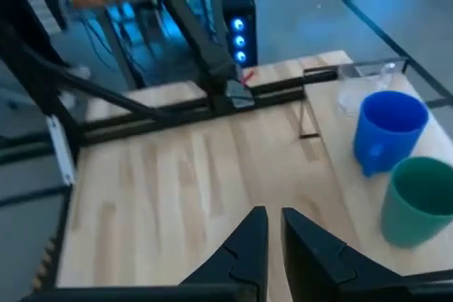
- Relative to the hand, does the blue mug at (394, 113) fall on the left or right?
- Right
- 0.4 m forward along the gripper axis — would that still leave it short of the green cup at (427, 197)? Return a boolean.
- False
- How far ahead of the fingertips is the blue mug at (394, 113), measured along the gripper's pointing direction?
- 13 in
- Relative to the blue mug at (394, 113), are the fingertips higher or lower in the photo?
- Lower
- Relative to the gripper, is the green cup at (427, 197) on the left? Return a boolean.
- False
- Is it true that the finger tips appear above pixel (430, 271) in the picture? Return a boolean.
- True
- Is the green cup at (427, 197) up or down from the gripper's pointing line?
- Down
